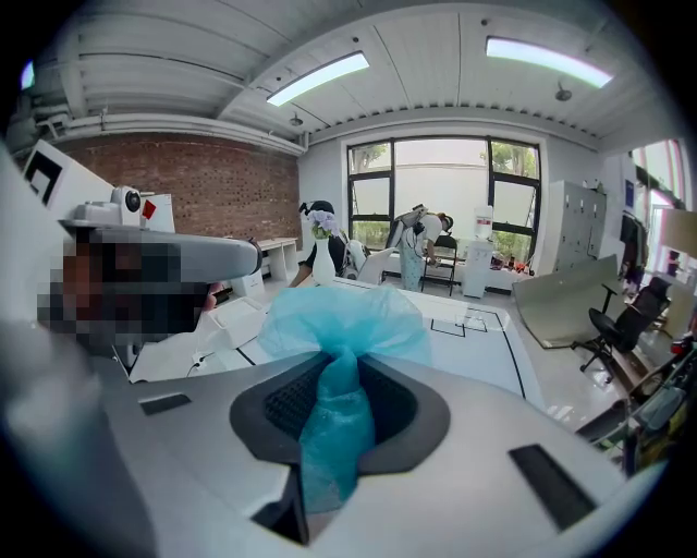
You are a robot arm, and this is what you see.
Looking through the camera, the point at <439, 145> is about 87.0 in away.
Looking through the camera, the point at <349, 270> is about 48.8 in away.
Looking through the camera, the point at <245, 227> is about 101.2 in away.
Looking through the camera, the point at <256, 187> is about 101.6 in away.
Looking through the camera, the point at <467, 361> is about 11.6 in away.
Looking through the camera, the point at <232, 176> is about 84.4 in away.
